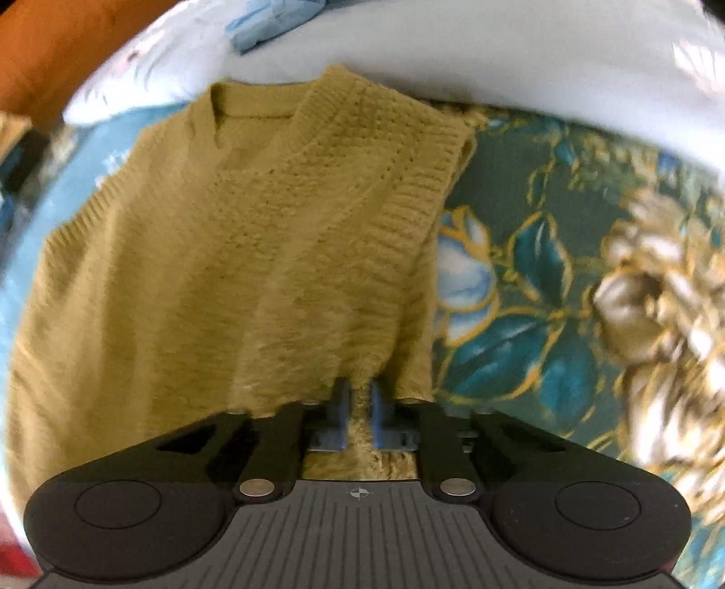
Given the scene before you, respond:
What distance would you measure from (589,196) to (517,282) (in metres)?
0.091

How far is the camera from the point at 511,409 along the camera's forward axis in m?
0.149

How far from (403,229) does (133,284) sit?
202 millimetres

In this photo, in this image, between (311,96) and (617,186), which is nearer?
(617,186)

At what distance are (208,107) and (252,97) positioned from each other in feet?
0.170

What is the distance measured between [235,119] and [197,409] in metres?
0.265

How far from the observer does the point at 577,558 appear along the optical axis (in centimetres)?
3.3

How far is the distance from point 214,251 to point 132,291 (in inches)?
3.12

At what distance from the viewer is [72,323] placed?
225 mm

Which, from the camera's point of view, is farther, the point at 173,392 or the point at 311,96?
the point at 311,96

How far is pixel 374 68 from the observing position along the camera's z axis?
0.758 feet

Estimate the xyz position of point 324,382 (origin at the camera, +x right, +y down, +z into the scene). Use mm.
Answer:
(-16, 30, 140)

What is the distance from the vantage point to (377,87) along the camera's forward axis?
207 millimetres

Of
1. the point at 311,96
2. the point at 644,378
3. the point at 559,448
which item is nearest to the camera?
the point at 559,448

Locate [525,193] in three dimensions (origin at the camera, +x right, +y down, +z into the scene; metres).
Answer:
(0.105, -0.076, 0.189)

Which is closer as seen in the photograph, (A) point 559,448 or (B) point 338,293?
(A) point 559,448

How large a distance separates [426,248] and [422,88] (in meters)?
0.162

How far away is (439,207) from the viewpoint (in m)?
0.180

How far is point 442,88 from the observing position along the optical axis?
221 millimetres

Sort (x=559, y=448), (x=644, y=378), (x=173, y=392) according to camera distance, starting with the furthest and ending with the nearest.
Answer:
1. (x=173, y=392)
2. (x=644, y=378)
3. (x=559, y=448)

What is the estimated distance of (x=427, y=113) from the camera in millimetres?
197

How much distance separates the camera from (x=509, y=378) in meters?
0.154

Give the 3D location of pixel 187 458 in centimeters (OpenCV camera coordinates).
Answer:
(-3.8, 3.2, 6.1)
